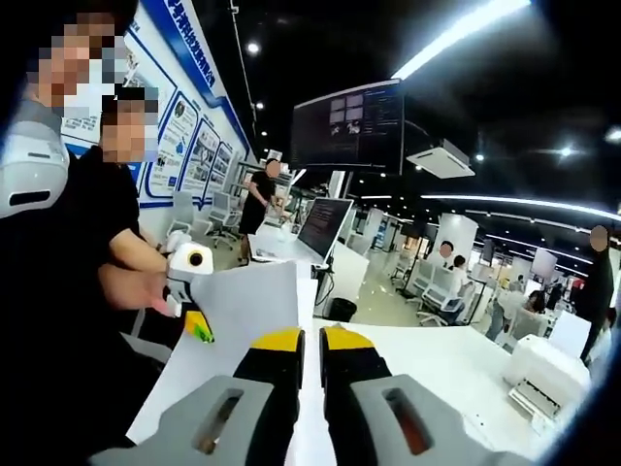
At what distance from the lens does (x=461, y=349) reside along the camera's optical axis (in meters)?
0.535

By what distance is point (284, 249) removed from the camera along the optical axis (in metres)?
0.771

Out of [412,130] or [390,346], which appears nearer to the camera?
[390,346]

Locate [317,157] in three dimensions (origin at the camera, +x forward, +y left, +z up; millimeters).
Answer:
(834, -26, 336)

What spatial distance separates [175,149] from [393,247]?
479.1cm

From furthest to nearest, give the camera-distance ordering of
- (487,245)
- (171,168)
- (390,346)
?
(487,245) → (171,168) → (390,346)

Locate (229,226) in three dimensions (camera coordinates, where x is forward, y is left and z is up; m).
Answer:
(3.666, 1.561, 0.174)

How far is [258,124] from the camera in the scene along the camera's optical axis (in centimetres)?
419.4

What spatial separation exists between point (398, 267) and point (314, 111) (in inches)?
174.39

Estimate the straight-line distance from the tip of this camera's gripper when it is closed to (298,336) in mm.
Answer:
37

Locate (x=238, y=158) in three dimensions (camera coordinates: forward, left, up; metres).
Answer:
(4.408, 1.749, 1.839)

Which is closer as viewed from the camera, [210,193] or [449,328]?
[449,328]

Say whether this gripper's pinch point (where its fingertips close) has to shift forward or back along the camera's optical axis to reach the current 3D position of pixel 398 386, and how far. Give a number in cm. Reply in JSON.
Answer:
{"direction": "back", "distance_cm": 7.9}

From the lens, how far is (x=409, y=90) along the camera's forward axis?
182.3 cm

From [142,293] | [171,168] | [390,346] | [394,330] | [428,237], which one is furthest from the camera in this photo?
[428,237]

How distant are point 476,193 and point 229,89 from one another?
17.213 ft

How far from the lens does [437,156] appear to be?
2541 mm

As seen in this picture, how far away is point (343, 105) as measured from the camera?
26.95 inches

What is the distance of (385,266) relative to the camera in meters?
4.828

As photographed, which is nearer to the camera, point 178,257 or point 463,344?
point 178,257

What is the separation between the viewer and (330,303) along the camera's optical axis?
2.037 m

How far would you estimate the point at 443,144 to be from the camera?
2.250m

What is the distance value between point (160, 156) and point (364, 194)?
4.569 meters

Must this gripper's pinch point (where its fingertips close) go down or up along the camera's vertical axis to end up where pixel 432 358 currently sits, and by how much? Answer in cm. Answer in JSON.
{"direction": "down", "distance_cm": 32.6}

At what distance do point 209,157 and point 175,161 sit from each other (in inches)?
41.17

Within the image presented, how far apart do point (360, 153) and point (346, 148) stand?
0.069m

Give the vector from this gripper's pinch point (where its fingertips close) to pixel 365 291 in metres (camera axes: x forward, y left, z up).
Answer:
(3.442, -0.975, -0.972)
